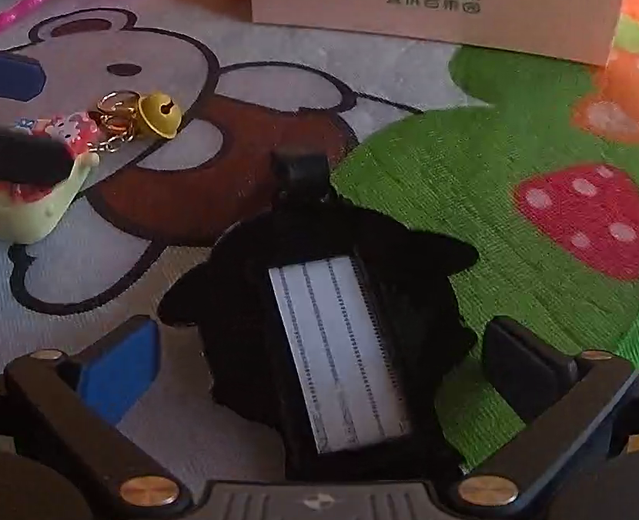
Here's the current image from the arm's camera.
Is pixel column 49, row 297 nearer to the camera than pixel column 470, row 0, or the other way round?
Options: pixel column 49, row 297 | pixel column 470, row 0
=> pixel column 49, row 297
dist pixel column 214, row 371 to pixel column 165, row 99?
Options: 0.447 m | 0.127 m | 0.068 m | 0.238 m
=> 0.127 m
Is pixel column 165, row 99 or pixel column 447, row 382 the nearer one?
Options: pixel column 447, row 382 | pixel column 165, row 99
=> pixel column 447, row 382
Is the distance from the camera to pixel column 376, row 408 greater than the distance to pixel column 35, row 306?
Options: No | Yes
=> No
How far from the camera would you say pixel column 214, row 371 is?
Options: 0.154 m | 0.101 m | 0.359 m | 0.235 m
=> 0.154 m
Distance from pixel column 447, row 382 to pixel column 35, row 306?
Options: 0.130 m | 0.070 m
=> 0.130 m
